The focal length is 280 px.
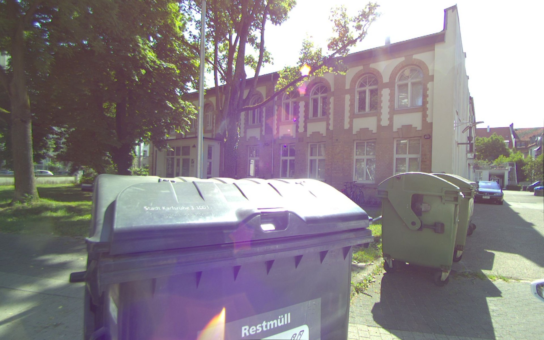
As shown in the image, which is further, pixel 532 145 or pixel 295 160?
pixel 532 145

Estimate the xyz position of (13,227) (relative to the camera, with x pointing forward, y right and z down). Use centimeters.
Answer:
(564, -527, 107)

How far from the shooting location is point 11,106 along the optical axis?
315 inches

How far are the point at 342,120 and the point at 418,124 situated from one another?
3836 mm

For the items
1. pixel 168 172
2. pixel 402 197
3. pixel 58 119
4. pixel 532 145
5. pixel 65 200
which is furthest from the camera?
pixel 532 145

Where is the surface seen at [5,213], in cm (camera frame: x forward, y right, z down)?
(729, -702, 103)

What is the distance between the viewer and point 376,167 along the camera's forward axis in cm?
1449

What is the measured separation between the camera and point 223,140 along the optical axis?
1323 centimetres

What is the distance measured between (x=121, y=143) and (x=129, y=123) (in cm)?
223

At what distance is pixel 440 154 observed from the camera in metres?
12.7

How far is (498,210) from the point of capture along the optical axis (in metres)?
12.2

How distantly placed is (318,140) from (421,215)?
13.2 metres

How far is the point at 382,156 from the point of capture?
14.3 m

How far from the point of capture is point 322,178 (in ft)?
54.5

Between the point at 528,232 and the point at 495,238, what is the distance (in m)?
1.55

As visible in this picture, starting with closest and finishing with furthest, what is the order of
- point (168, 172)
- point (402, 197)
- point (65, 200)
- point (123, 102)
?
point (402, 197) < point (65, 200) < point (123, 102) < point (168, 172)

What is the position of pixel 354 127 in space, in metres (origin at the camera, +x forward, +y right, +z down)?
(15.25, 4.41, -2.32)

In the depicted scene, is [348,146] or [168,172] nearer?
[348,146]

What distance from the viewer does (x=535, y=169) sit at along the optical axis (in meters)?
57.5

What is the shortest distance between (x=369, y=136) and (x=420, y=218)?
1171cm

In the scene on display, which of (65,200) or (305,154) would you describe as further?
(305,154)

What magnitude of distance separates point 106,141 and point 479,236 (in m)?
14.1

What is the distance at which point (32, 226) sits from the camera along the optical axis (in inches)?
231
